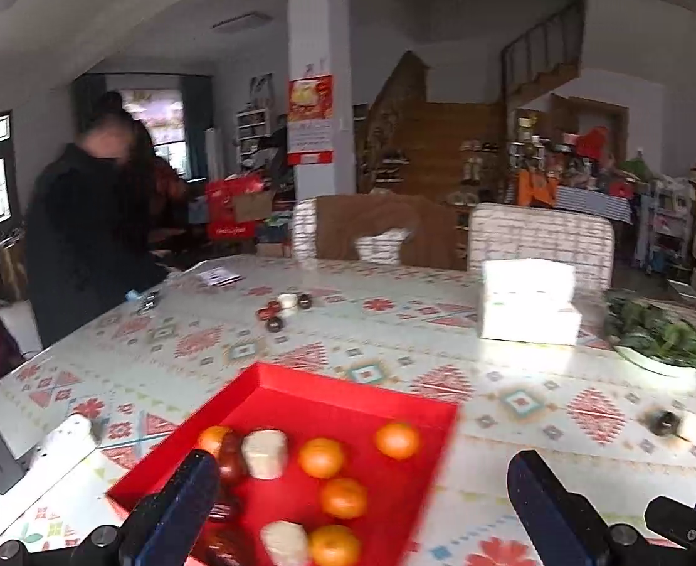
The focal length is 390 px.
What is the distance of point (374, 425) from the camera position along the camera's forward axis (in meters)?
0.357

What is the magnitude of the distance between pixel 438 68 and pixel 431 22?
27.29 inches

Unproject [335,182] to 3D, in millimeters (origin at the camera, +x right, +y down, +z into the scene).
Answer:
(-91, -729, 2740)

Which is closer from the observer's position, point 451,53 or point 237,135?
point 451,53

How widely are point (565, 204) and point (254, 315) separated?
8.909 feet

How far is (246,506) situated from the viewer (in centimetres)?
26.7

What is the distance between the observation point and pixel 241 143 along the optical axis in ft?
21.331

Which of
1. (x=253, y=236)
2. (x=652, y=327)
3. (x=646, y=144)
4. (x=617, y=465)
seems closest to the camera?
(x=617, y=465)

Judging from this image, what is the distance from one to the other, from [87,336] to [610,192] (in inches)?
123.69

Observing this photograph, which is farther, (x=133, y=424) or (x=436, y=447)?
(x=133, y=424)

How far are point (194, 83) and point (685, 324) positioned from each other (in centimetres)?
755.1

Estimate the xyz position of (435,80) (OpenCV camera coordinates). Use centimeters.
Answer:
(105.7, -261.3, 434.7)

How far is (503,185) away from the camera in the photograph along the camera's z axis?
2.702m

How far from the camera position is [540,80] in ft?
12.727

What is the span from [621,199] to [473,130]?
191.3cm

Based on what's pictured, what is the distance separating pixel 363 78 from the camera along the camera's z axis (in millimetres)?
4458

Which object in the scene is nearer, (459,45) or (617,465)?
(617,465)

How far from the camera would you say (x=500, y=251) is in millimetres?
972

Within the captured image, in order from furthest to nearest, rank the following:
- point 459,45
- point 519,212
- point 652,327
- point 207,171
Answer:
1. point 207,171
2. point 459,45
3. point 519,212
4. point 652,327

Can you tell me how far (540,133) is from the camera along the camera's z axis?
276.1 centimetres

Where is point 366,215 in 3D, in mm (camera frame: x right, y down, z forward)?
(50, -189, 1065)

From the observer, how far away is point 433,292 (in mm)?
693

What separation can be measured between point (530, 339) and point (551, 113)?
4.591 metres
